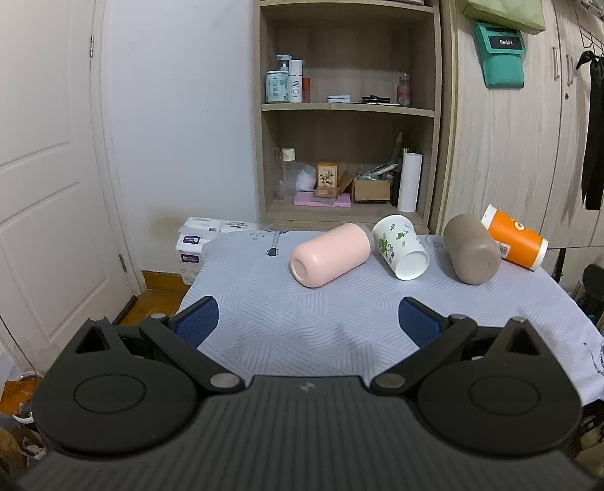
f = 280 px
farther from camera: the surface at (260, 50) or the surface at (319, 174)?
It's the surface at (319, 174).
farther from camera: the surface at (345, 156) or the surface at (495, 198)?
It's the surface at (345, 156).
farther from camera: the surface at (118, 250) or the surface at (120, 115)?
It's the surface at (118, 250).
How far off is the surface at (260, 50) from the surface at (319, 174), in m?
It comes to 0.459 metres.
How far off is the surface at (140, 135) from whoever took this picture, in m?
About 1.077 metres.
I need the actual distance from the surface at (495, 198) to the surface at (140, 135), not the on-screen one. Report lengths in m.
Straight line: 1.404 metres.
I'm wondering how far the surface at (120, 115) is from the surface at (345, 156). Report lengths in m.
The distance is about 1.057 metres.
